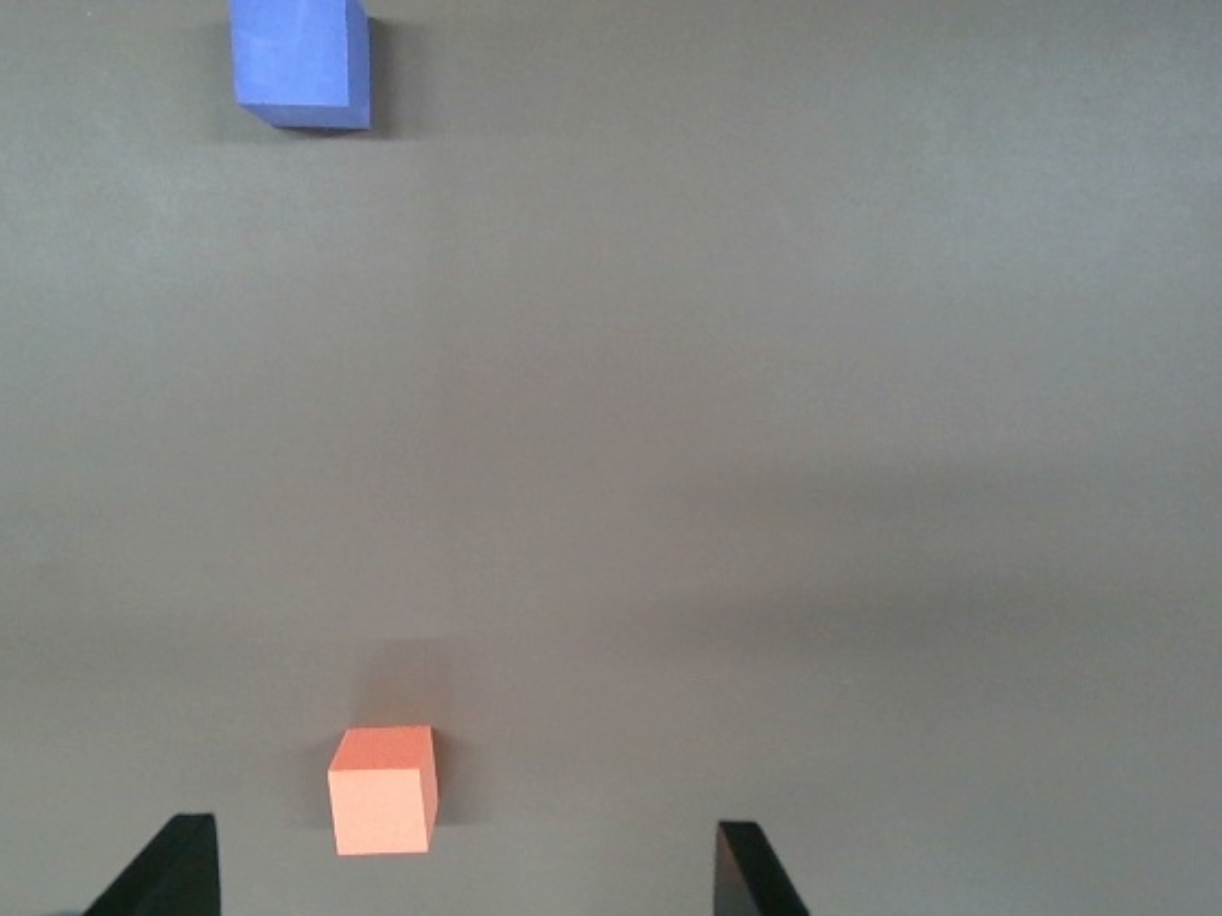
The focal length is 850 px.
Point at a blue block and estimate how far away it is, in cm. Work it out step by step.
Pixel: (298, 49)
Opposite edges: (235, 64), (368, 64)
Size in pixels = 368 - 235 = 133 px
Actual size ≈ 7.0 cm
Distance from the camera = focal length * actual size / size in pixels = 850 * 7.0 / 133 = 44.7 cm
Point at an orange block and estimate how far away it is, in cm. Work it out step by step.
Pixel: (381, 774)
Opposite edges: (379, 729), (386, 854)
Size in pixels = sqrt((386 - 379)^2 + (854 - 729)^2) = 125 px
Actual size ≈ 8.2 cm
Distance from the camera = focal length * actual size / size in pixels = 850 * 8.2 / 125 = 55.8 cm
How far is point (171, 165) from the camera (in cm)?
50.3
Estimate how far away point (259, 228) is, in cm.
51.2
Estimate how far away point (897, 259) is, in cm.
51.6
